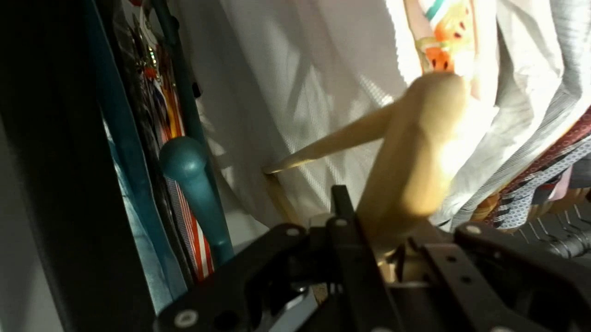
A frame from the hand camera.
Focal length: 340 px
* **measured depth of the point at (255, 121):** 42.8 cm.
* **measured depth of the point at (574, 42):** 22.5 cm.
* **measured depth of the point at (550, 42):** 22.7 cm.
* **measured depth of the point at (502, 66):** 24.4 cm.
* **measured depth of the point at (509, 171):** 29.5 cm.
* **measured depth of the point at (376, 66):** 26.9 cm.
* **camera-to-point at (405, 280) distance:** 11.7 cm.
